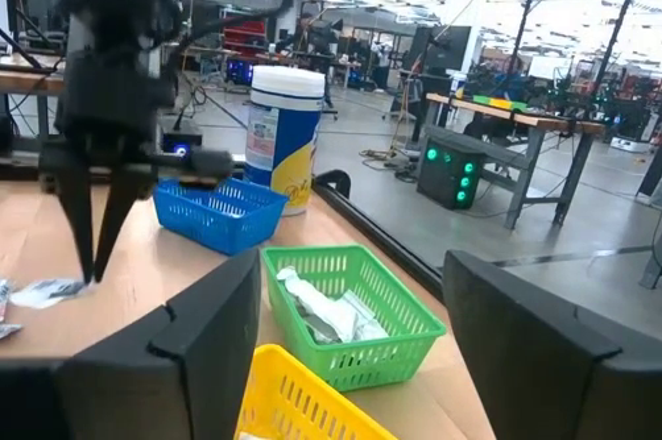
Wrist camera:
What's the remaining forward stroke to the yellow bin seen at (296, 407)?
11.1cm

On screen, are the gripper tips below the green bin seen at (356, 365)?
No

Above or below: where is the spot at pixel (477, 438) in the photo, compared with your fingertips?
Below

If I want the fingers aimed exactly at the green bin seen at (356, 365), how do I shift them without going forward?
Right by 2.8cm, down by 18.1cm

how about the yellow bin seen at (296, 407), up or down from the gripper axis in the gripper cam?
Down

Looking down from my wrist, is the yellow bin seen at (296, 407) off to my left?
Yes

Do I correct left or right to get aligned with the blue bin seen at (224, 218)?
Left

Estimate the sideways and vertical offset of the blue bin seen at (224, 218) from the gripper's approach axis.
Left by 10.9cm, down by 13.9cm

